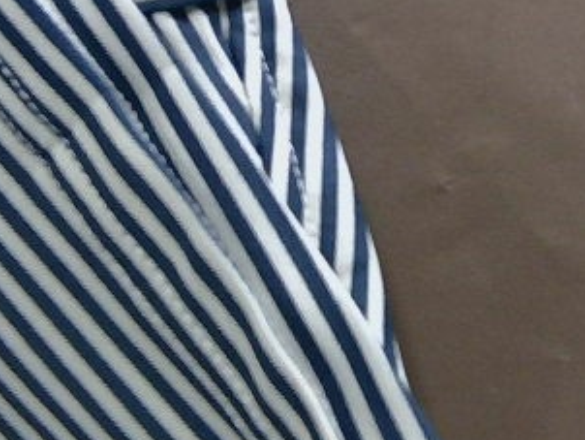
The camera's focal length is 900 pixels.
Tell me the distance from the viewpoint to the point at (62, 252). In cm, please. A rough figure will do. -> Approximately 17 cm
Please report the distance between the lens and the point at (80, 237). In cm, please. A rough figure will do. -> Approximately 17 cm
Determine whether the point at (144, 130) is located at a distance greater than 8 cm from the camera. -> Yes
